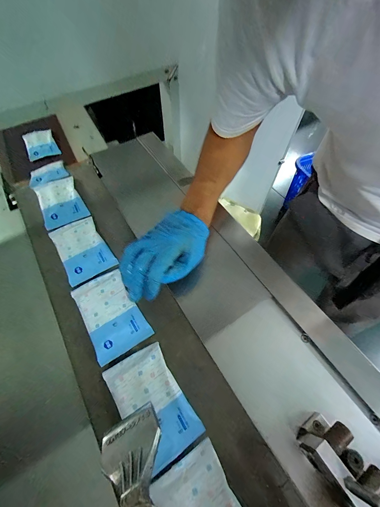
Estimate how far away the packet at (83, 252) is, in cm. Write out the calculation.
Opposite edges: (68, 224), (94, 277)
Physical span ≈ 11.3 cm
Span in the image = sqrt((94 - 68)^2 + (277 - 224)^2) = 59 px
Focal length ≈ 220 px
Depth = focal length * physical span / span in the image = 220 * 11.3 / 59 = 42.1 cm
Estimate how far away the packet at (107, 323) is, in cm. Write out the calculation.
Opposite edges: (89, 281), (129, 351)
Physical span ≈ 13.0 cm
Span in the image = sqrt((129 - 89)^2 + (351 - 281)^2) = 81 px
Depth = focal length * physical span / span in the image = 220 * 13.0 / 81 = 35.3 cm
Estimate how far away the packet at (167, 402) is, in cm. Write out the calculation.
Opposite edges: (123, 359), (178, 457)
Physical span ≈ 14.9 cm
Span in the image = sqrt((178 - 123)^2 + (457 - 359)^2) = 112 px
Depth = focal length * physical span / span in the image = 220 * 14.9 / 112 = 29.3 cm
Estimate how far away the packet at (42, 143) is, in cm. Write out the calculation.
Opposite edges: (26, 151), (55, 142)
Physical span ≈ 9.7 cm
Span in the image = sqrt((55 - 26)^2 + (151 - 142)^2) = 30 px
Depth = focal length * physical span / span in the image = 220 * 9.7 / 30 = 71.1 cm
